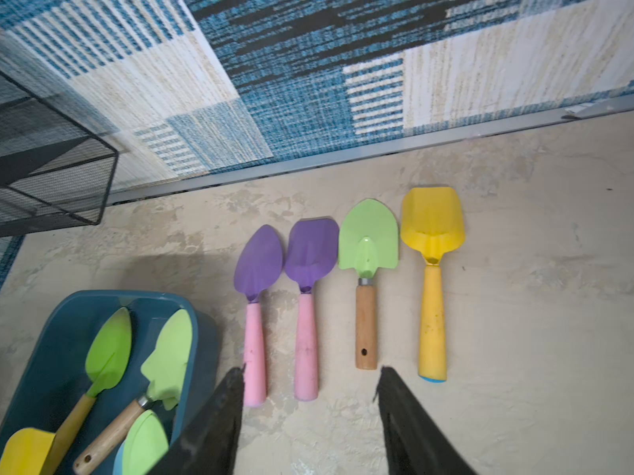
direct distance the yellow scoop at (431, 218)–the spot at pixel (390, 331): 0.13 metres
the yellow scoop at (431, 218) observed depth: 0.30 metres
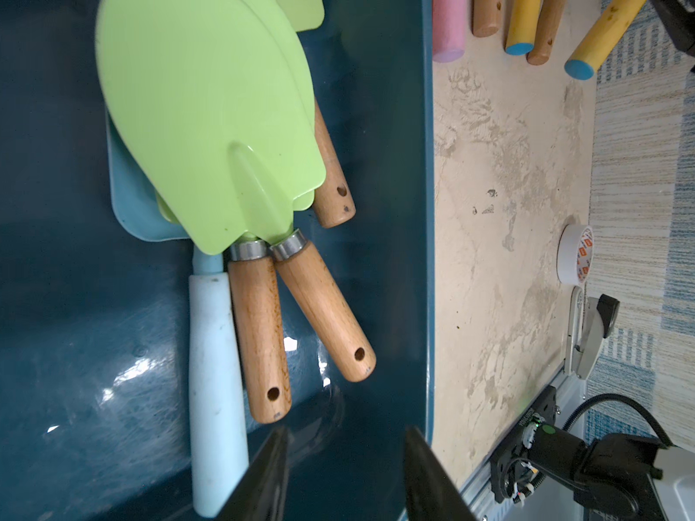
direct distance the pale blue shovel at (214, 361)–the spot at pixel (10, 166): 0.10 metres
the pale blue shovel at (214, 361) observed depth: 0.14 metres
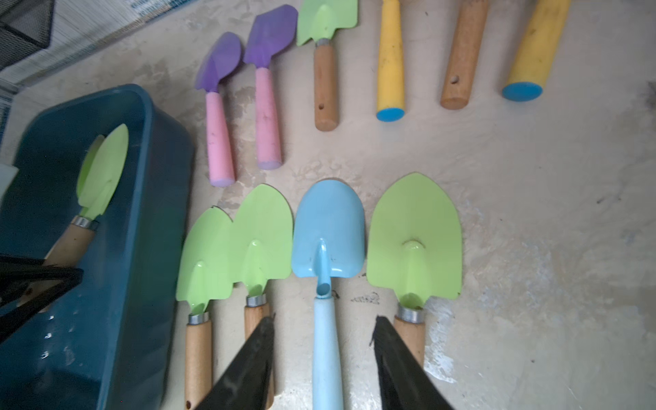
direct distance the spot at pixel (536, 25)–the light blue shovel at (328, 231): 0.22 metres
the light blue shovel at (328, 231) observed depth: 0.20 metres
